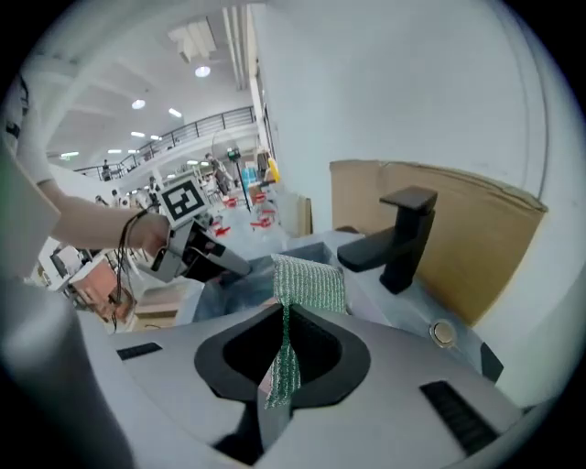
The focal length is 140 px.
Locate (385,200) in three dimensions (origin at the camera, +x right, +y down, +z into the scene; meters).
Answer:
(0.103, -0.037, 0.133)

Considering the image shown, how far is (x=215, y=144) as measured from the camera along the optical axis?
177.48 inches

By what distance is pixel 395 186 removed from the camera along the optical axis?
0.254m

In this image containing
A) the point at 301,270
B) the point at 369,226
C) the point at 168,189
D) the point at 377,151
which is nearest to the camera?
the point at 301,270

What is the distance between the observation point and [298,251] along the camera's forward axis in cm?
38.0

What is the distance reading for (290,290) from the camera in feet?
0.369

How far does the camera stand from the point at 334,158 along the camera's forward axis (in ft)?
1.636

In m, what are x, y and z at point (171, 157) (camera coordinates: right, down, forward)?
(-5.083, -3.240, 4.302)

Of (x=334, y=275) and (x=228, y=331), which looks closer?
(x=228, y=331)

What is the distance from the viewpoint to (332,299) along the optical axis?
0.117 meters

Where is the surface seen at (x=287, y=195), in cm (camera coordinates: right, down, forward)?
(-4.3, -31.7, 112.2)

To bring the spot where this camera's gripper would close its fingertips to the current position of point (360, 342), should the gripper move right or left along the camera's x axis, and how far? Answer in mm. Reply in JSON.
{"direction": "right", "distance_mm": 38}

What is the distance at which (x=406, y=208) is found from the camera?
0.380ft

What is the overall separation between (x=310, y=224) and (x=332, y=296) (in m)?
0.943

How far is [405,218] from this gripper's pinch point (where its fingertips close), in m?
0.182

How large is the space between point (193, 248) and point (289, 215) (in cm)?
102.0

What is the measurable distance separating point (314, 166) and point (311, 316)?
0.770 meters

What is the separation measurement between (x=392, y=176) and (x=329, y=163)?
356 millimetres

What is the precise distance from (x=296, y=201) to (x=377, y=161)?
87.9cm

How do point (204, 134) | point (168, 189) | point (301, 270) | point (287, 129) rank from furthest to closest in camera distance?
1. point (204, 134)
2. point (287, 129)
3. point (168, 189)
4. point (301, 270)

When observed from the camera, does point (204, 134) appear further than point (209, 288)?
Yes

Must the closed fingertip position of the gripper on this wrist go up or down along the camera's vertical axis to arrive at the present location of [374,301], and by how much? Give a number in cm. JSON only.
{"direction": "down", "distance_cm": 6.2}

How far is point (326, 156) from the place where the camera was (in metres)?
0.560

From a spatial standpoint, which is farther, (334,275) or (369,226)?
(369,226)

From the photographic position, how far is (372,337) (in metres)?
0.052

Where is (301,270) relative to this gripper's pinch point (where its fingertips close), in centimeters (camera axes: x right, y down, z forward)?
(1.5, -2.1, 1.3)

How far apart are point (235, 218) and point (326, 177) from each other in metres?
0.757
